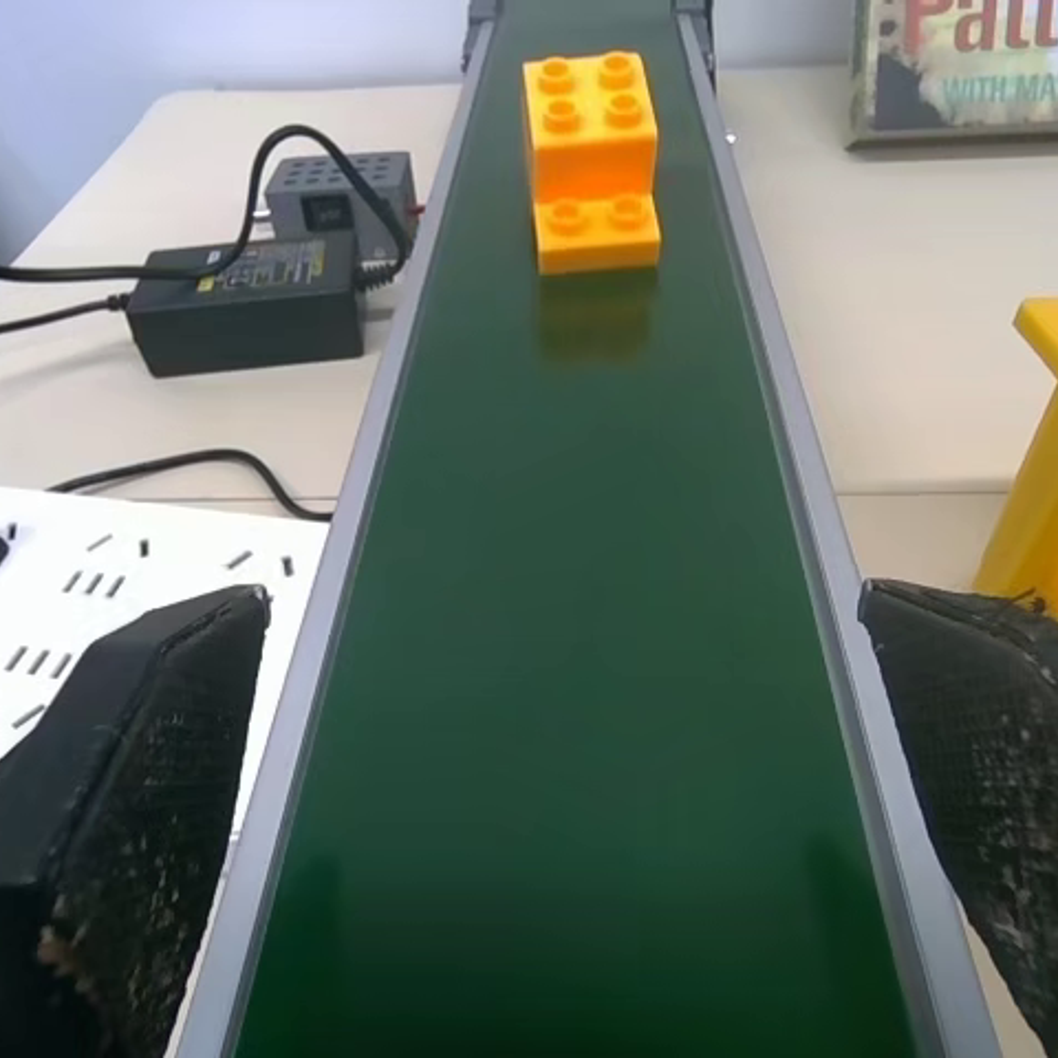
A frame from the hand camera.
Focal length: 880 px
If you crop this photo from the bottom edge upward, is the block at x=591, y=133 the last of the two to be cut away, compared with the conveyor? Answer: yes
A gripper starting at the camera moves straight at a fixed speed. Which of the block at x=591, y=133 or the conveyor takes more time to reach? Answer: the block
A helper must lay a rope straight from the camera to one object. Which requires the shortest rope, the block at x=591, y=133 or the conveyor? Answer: the conveyor
